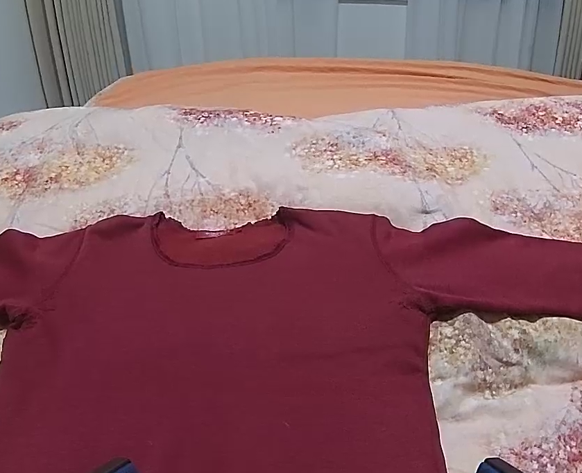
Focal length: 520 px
I need to know: is the spot at (114, 277) nearer the camera than the spot at (116, 55) is?
Answer:
yes
Between the spot at (425, 76) and the spot at (318, 310), what's closest to the camera?
Answer:
spot at (318, 310)
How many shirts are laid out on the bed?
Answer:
One shirt
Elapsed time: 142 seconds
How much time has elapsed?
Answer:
The elapsed time is 142 seconds.
Give the depth of the spot at (141, 87) relative to the camera. Use feet.
Answer:
4.9
What's the range from the camera to the orange sheet at (315, 79), in feet?
Answer:
4.7
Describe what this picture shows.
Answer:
A dark red long-sleeved top is spread out on a bed with a tree-patterned cover, with an orange sheet and curtains behind it.
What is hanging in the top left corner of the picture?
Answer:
A curtain
